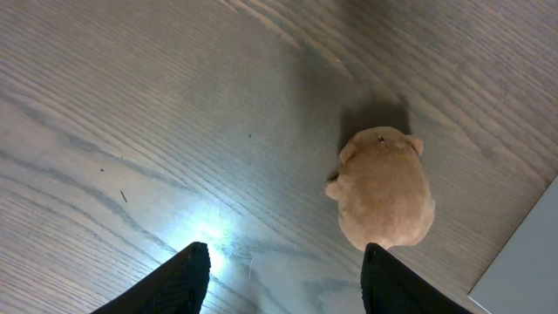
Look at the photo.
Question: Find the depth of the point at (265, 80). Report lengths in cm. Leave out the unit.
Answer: 29.3

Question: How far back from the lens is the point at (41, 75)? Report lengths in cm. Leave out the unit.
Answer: 28.4

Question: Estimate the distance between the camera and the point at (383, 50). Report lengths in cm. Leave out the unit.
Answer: 29.5

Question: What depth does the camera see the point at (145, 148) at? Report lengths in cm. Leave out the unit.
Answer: 29.2

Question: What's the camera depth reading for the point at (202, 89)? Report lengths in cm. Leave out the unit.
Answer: 29.1

